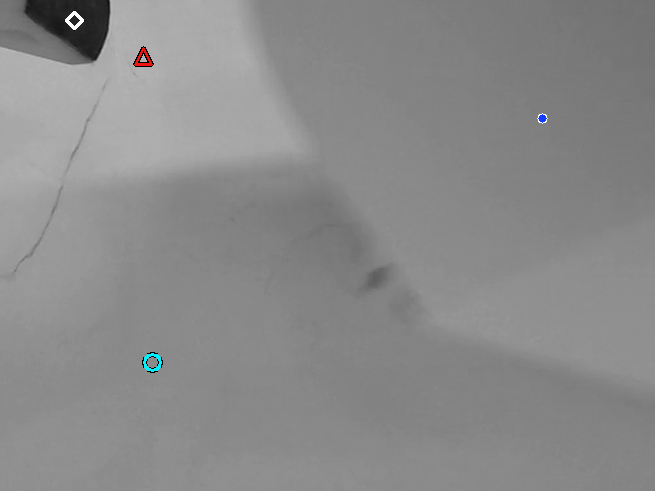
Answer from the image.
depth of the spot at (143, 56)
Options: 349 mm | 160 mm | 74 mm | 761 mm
160 mm
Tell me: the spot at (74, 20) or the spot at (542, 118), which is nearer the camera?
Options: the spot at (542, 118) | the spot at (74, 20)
the spot at (74, 20)
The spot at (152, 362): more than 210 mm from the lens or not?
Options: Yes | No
No
